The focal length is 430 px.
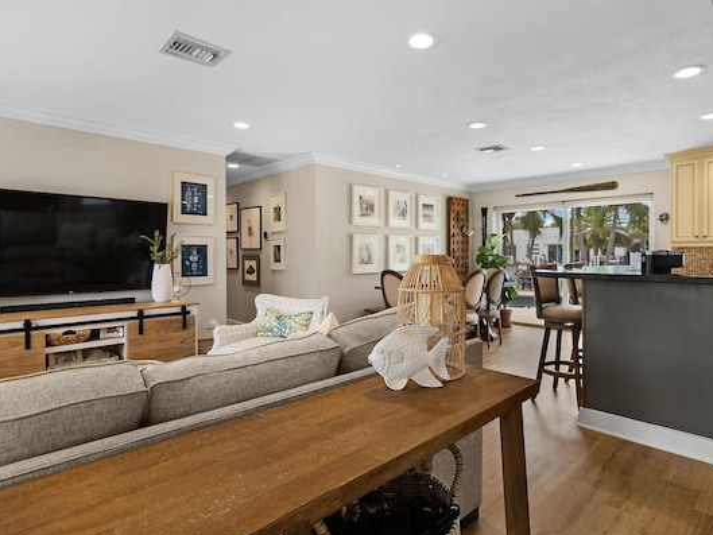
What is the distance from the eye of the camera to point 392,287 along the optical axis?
5.23 metres

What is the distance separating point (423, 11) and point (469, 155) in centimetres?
324

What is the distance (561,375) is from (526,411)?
50 centimetres

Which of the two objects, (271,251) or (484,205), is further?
(484,205)

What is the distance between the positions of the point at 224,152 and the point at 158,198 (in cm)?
90

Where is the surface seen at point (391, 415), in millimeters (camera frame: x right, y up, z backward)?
(94, -386, -1105)

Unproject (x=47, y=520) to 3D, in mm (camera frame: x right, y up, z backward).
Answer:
(-484, -399, -707)

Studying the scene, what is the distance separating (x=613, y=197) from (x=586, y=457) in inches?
186

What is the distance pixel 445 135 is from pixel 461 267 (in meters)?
3.47

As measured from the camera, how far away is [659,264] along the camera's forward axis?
2918 millimetres

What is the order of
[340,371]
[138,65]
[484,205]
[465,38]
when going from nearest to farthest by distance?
[340,371]
[465,38]
[138,65]
[484,205]

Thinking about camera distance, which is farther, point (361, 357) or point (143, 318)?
point (143, 318)

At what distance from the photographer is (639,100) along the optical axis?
3191mm

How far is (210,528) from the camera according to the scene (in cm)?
67

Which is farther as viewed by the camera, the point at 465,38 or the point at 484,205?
the point at 484,205

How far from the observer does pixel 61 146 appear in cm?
384

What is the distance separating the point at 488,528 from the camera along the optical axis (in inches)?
71.2

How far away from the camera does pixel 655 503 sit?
6.37ft

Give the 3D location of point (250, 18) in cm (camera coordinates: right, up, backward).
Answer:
(-53, 126, -220)

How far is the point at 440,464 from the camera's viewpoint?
1629mm

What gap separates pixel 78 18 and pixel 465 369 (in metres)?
2.54

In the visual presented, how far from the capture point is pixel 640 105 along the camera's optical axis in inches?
130

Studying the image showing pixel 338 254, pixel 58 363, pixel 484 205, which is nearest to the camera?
pixel 58 363
